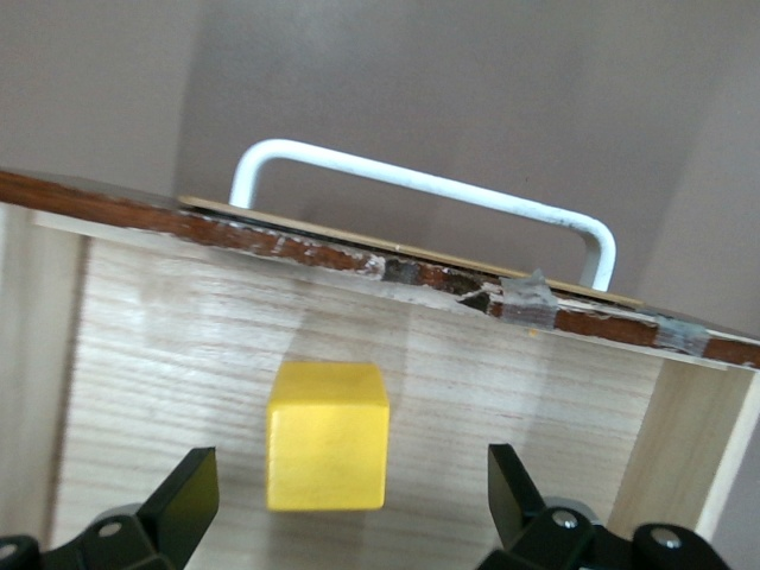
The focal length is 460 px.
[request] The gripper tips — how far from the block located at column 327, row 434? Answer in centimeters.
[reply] ~1.9 centimeters
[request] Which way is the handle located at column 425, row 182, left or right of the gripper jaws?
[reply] Right
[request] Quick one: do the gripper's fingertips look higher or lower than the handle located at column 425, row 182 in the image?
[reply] Lower
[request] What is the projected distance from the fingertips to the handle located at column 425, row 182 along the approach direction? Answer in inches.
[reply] ~1.4 inches
